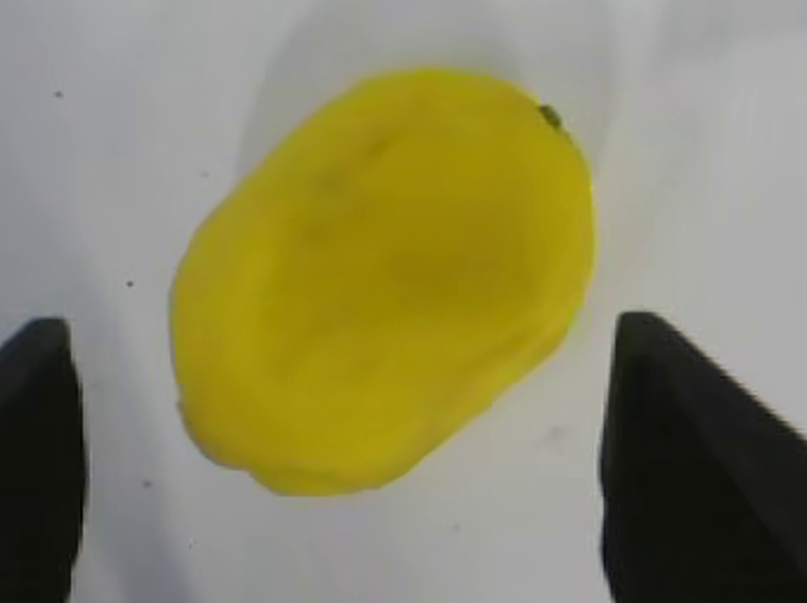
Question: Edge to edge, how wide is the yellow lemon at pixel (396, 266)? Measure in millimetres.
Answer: 48 mm

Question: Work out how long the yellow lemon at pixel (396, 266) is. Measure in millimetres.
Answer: 68 mm

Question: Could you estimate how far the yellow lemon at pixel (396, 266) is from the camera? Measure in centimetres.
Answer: 15.0 cm

